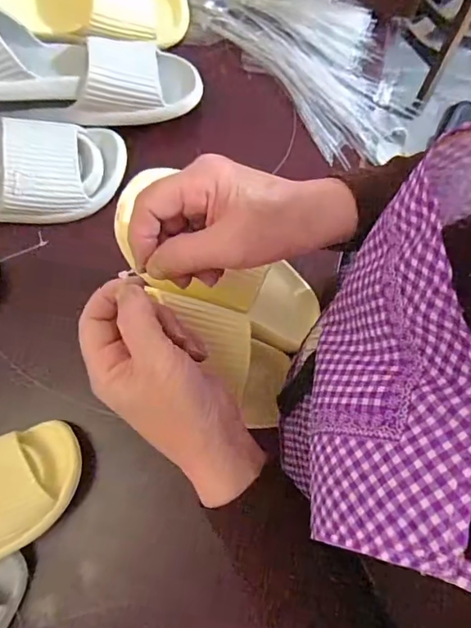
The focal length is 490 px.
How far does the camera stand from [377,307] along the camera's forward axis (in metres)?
0.26

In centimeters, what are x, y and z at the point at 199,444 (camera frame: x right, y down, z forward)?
(-2.0, 7.3, 25.8)

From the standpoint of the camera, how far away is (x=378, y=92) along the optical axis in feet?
2.05

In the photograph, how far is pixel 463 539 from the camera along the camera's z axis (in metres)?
0.18

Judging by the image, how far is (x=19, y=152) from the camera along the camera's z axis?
0.52 meters

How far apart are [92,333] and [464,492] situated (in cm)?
20.3

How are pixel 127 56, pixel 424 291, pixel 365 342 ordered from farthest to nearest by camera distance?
1. pixel 127 56
2. pixel 365 342
3. pixel 424 291

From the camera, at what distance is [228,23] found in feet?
2.04

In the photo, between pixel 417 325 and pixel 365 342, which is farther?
pixel 365 342

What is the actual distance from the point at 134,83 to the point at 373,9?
30.6 cm

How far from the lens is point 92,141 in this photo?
1.854 feet

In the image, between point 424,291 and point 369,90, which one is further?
point 369,90

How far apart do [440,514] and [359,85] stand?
0.56m

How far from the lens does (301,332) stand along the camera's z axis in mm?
496

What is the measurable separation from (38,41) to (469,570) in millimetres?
636

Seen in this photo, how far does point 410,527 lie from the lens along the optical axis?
0.650 ft

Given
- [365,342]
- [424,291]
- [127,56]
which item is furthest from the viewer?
[127,56]

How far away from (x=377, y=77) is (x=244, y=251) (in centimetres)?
45.4

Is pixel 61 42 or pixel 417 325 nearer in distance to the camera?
pixel 417 325

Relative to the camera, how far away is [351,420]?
0.25 meters

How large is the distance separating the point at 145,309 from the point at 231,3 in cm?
50.6

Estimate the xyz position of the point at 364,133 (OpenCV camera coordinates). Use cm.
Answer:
(15.0, -20.7, 61.1)

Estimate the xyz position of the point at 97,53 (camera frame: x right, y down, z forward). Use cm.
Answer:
(-15.3, -27.9, 55.5)
